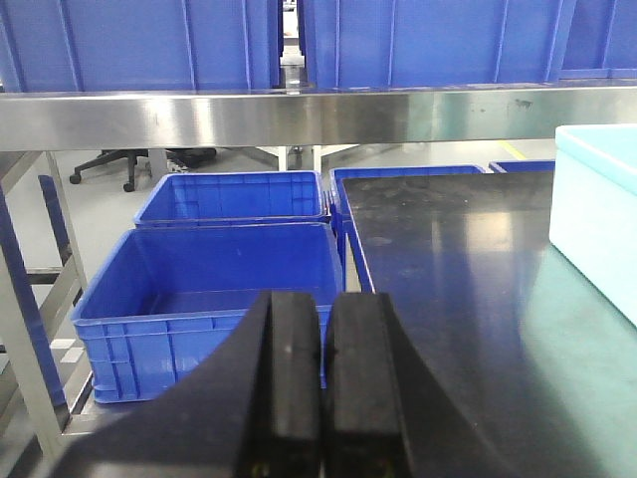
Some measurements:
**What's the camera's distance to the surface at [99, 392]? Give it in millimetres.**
Around 863 millimetres.

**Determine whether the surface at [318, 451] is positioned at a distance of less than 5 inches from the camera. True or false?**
True.

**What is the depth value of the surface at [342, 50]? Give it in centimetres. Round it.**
Around 60 centimetres.

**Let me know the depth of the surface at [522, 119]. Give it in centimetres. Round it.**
Around 58 centimetres.

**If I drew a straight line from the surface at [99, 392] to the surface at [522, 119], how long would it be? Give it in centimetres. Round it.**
Around 80 centimetres.

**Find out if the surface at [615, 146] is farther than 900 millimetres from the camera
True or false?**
False.

